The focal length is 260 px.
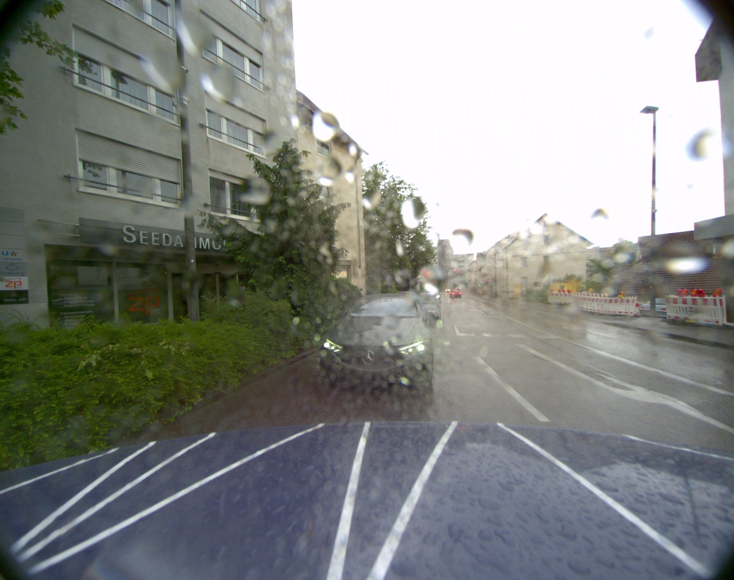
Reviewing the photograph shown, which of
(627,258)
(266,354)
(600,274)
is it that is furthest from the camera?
(627,258)

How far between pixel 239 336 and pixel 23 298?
5.35m

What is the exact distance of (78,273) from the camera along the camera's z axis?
12.3 m

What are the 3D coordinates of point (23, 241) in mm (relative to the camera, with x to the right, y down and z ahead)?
(-7828, -1173, 5840)

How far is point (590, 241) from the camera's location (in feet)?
112

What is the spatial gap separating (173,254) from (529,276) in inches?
1598

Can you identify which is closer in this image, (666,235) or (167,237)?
(167,237)

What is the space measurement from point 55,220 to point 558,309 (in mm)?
25944

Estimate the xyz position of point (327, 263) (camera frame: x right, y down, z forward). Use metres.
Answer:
(-1.23, -0.88, 7.66)

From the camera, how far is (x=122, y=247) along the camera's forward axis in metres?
6.88

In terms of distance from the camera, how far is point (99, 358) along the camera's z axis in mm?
3007

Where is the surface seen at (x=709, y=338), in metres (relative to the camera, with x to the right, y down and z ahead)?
(10.32, 1.39, 7.79)

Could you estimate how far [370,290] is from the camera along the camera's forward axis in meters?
22.4

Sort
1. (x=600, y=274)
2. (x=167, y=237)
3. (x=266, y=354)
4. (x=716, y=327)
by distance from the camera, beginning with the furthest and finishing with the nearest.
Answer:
1. (x=600, y=274)
2. (x=716, y=327)
3. (x=167, y=237)
4. (x=266, y=354)

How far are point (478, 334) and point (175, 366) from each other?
9.34 meters

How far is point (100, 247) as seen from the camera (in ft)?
22.1

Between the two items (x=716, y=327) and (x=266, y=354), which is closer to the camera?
(x=266, y=354)

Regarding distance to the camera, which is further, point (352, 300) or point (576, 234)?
point (576, 234)

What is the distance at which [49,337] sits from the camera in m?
3.00

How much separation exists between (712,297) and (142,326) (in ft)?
66.0

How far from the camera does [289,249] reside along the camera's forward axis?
772 cm

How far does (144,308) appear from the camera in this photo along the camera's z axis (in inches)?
375

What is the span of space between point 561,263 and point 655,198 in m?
26.4
